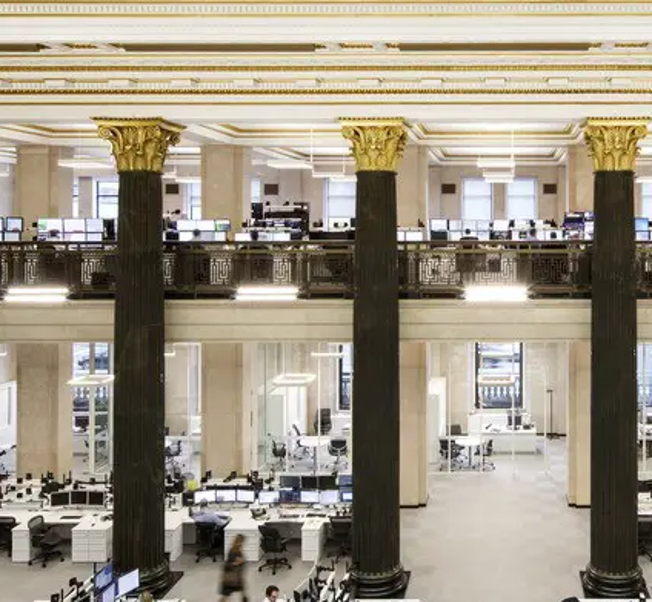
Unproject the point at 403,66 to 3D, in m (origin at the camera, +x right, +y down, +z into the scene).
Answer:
(1.05, -3.08, 12.24)

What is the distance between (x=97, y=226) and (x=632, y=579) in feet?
36.0

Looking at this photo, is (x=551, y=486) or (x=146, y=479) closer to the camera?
(x=146, y=479)

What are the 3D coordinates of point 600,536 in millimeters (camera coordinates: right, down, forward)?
(4245, 3651, 14040)

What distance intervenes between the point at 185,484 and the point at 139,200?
791cm

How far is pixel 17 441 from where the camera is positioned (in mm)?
23093

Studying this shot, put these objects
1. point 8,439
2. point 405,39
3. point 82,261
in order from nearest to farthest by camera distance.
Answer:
point 405,39, point 82,261, point 8,439

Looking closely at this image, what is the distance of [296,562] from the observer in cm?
1758

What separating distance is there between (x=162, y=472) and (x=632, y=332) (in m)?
7.63

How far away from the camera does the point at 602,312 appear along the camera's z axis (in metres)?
13.7

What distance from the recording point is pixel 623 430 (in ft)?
44.7

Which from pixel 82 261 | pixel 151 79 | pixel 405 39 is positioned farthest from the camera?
pixel 82 261

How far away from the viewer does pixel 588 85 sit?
42.7 ft

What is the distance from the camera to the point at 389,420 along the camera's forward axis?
14.3m

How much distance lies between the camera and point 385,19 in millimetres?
10684

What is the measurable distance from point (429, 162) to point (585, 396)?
841 cm

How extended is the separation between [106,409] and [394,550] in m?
16.2

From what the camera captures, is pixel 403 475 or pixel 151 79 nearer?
pixel 151 79

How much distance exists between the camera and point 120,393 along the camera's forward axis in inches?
598

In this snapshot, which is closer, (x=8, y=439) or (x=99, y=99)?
(x=99, y=99)

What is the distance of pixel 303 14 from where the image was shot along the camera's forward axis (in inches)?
427

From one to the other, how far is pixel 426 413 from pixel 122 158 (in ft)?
29.5

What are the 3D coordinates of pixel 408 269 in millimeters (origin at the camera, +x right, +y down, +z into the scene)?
(1439, -542, 15894)
